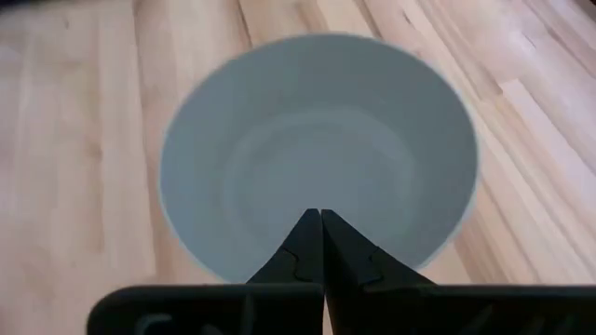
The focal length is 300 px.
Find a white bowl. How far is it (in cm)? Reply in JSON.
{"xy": [323, 125], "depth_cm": 22.4}
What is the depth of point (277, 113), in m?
0.220
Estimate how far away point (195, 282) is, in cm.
25.2
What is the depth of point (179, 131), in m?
0.171
